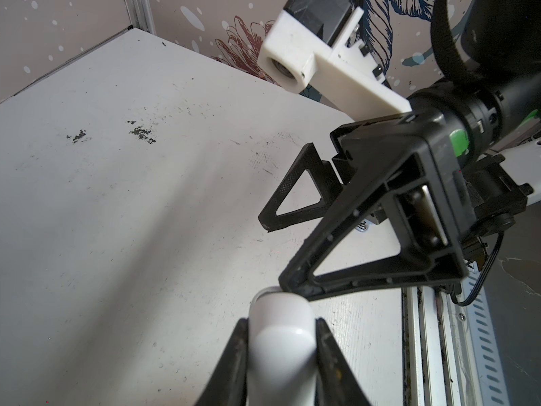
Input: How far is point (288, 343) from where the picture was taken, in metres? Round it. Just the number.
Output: 0.07
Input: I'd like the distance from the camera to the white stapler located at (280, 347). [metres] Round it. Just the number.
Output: 0.07
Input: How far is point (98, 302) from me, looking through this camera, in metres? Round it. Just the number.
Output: 0.28
